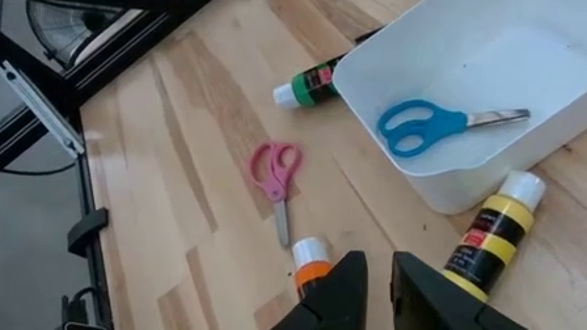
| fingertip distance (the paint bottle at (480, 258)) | 18cm |
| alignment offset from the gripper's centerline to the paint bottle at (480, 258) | 8cm right / 8cm down |
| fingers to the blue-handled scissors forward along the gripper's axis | 26cm |
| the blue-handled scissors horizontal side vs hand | Right |
